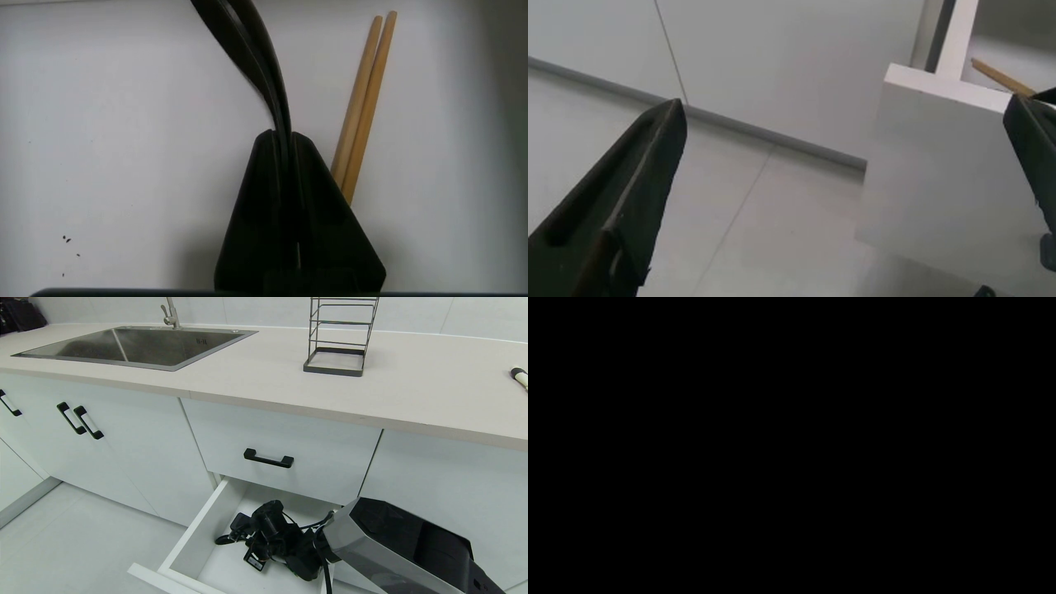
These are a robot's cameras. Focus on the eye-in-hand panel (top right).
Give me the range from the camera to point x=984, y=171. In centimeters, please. 27.8
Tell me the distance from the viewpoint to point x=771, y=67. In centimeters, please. 69.0
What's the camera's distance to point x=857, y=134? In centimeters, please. 73.9
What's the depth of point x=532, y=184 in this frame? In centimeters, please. 90.5
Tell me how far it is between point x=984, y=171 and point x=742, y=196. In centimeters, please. 60.6
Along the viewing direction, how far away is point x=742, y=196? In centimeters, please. 83.7
